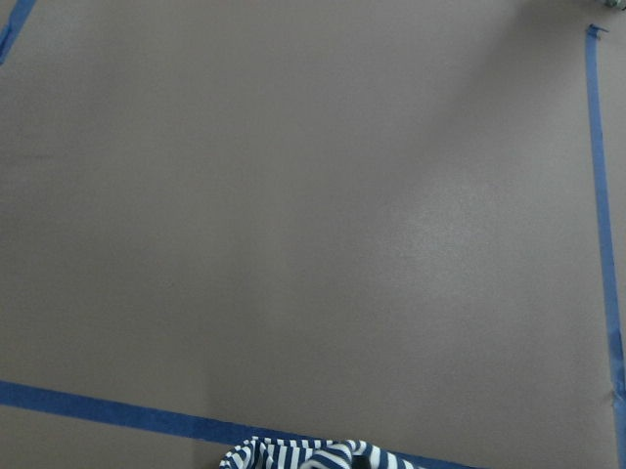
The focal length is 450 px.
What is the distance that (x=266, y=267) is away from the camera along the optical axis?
255 mm

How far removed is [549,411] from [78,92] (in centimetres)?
33.1

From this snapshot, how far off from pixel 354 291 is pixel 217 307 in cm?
7.7

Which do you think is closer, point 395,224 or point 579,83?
point 395,224

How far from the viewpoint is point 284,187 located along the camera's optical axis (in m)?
0.274

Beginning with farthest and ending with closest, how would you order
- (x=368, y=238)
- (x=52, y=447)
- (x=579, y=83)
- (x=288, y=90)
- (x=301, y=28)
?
(x=579, y=83) → (x=301, y=28) → (x=288, y=90) → (x=368, y=238) → (x=52, y=447)

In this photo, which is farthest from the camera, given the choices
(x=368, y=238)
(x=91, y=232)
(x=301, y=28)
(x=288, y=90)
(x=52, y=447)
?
(x=301, y=28)

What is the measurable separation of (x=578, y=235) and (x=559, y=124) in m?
0.088

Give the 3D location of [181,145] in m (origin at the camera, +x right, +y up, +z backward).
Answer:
(-0.079, 0.055, -0.271)

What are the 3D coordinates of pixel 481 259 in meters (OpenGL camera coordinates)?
(0.105, -0.014, -0.284)

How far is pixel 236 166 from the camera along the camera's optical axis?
273 mm

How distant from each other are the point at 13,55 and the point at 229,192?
0.507ft

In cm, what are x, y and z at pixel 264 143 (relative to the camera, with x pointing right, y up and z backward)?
(-3.0, 5.8, -28.2)

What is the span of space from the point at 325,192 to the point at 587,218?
0.601 ft

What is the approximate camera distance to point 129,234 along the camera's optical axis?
247 millimetres

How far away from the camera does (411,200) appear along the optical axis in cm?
28.8

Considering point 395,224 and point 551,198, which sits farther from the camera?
point 551,198

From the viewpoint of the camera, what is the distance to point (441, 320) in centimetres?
26.5

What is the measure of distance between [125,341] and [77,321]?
1.01 inches

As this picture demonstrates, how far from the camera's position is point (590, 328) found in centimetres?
28.2

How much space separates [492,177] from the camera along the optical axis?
0.307 meters

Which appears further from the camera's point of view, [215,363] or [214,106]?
[214,106]

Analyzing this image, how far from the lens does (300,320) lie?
24.8cm
